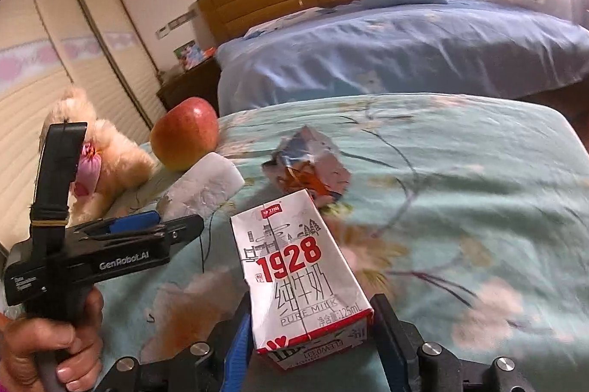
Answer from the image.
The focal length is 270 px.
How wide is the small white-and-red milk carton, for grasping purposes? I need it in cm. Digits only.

4.1

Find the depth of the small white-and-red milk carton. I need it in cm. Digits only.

10.0

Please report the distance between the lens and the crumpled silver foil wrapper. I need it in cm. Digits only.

15.9

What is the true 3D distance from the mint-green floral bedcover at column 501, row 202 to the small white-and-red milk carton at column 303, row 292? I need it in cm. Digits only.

12.9

